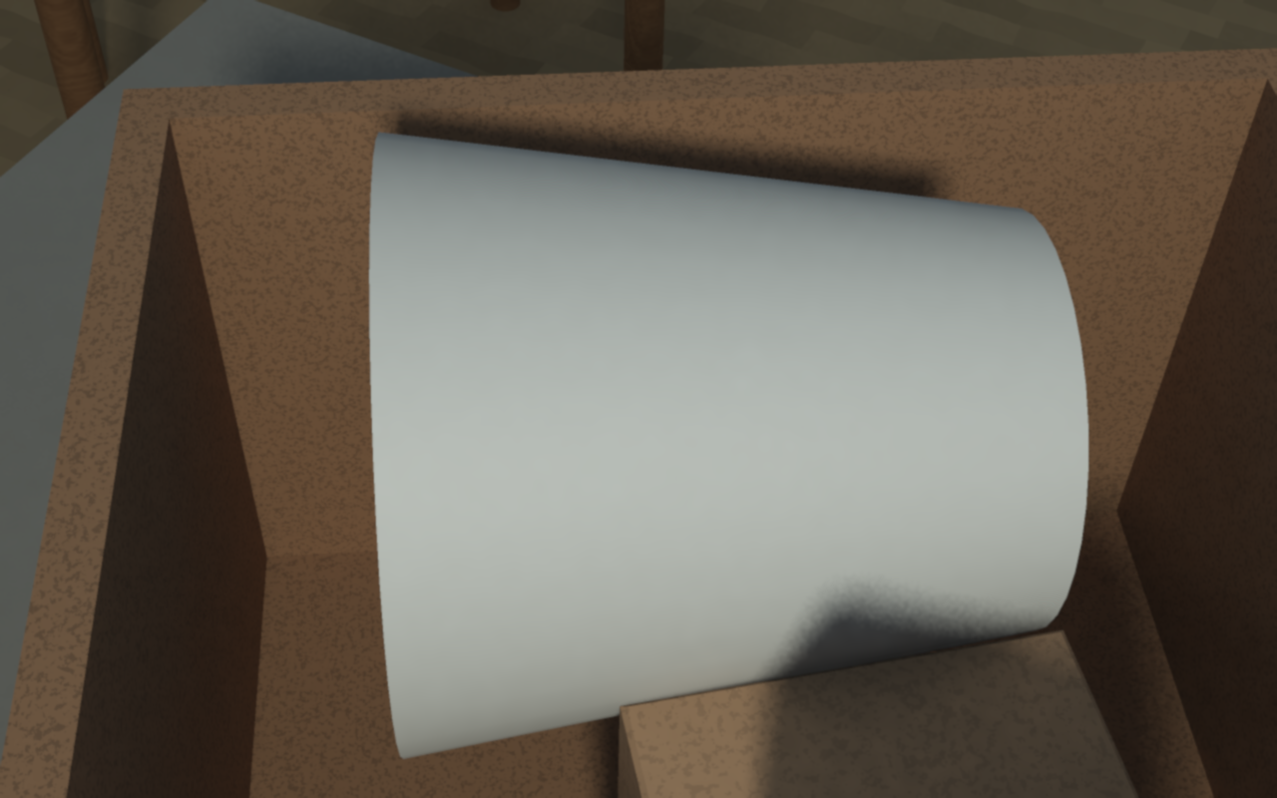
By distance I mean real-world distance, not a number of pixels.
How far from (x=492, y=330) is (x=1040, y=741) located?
9.2cm

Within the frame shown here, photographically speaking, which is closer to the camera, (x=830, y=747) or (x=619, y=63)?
(x=830, y=747)

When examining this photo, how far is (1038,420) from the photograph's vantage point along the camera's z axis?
228mm

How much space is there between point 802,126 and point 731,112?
0.042 ft

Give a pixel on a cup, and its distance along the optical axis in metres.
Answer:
(700,432), 0.218 metres

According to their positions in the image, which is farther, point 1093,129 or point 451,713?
point 1093,129

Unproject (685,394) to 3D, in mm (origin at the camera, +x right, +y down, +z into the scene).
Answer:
(6, -1, 218)

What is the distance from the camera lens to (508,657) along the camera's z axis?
0.729ft

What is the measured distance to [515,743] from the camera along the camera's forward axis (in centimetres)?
34.4

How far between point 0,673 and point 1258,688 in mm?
243

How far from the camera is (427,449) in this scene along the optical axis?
0.691 feet

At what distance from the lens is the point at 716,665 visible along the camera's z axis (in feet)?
0.769

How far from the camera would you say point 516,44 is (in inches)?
63.29

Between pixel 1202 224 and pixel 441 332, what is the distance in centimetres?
17.0

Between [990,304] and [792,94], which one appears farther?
[792,94]

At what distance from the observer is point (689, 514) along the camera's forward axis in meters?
0.219

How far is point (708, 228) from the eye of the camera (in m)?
0.230

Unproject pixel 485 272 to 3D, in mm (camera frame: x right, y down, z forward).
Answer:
(-19, -16, 218)
